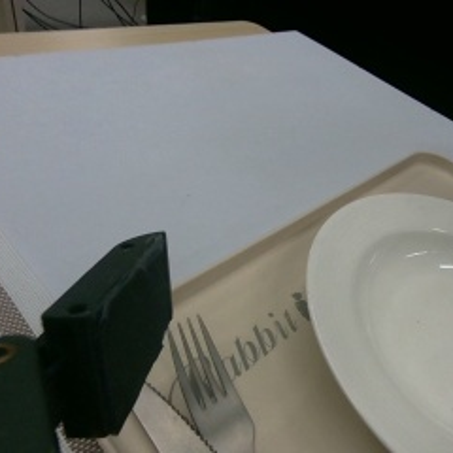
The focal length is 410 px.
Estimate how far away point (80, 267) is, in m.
0.229
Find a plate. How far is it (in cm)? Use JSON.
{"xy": [436, 401], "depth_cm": 22.3}
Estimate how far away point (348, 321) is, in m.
0.214
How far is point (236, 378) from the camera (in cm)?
20.3
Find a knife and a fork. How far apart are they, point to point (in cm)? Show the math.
Knife: pixel (172, 433), depth ≈ 17.5 cm
Fork: pixel (221, 419), depth ≈ 18.6 cm
Gap in the image plane ≈ 1.9 cm
Depth gap = 18.6 - 17.5 = 1.1 cm
Distance = √(gap in the image plane² + depth gap²) = √(1.9² + 1.1²) = 2.2 cm
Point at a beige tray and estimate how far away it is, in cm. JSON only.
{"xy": [244, 295], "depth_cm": 24.0}
